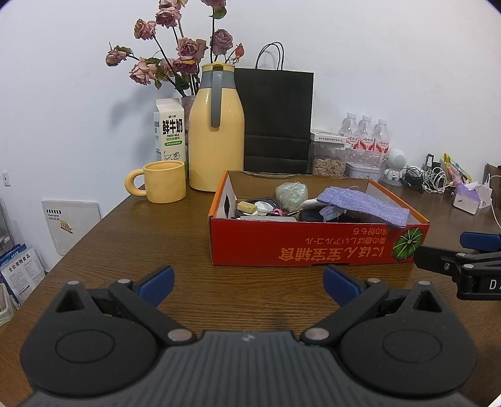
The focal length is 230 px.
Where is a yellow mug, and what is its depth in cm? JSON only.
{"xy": [164, 177], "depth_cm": 46.7}
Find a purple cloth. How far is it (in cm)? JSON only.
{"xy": [350, 199], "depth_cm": 32.6}
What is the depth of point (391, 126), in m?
0.720
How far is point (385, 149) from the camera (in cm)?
70.2
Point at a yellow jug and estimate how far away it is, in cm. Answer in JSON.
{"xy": [216, 116], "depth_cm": 46.9}
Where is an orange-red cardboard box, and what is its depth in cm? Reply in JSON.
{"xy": [261, 243], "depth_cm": 28.5}
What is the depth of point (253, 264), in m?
0.301
